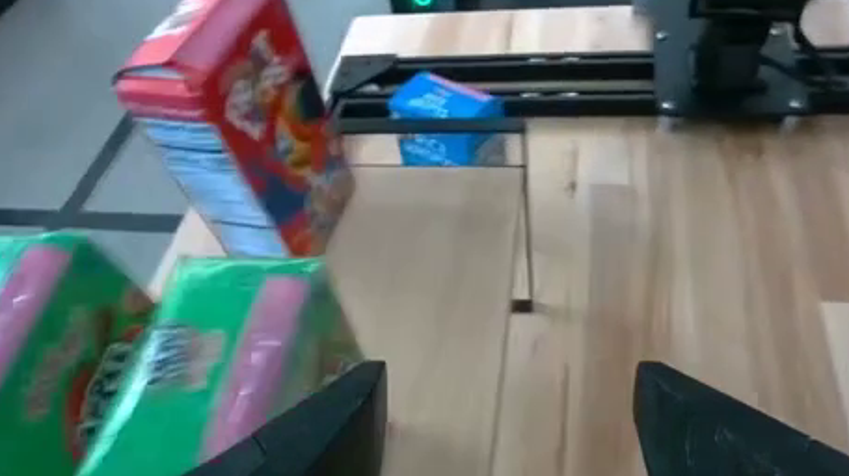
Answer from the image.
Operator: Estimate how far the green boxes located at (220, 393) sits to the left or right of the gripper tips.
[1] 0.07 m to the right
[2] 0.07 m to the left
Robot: [2]
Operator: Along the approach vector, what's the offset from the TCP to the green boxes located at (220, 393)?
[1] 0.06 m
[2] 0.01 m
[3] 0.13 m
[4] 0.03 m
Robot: [4]
